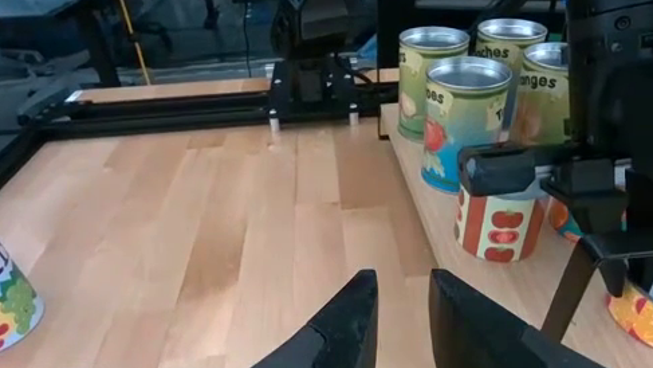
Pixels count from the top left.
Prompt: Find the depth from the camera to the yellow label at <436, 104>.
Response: about 34.2 centimetres

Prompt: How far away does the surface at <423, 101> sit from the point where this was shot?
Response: about 42.1 centimetres

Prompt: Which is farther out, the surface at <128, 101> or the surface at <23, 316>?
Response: the surface at <128, 101>

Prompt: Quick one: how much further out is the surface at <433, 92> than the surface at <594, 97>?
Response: about 13.0 centimetres

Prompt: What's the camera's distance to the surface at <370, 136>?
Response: about 56.6 centimetres

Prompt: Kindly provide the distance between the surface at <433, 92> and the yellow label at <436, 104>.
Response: about 1.0 centimetres

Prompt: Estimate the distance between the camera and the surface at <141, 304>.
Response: about 36.0 centimetres

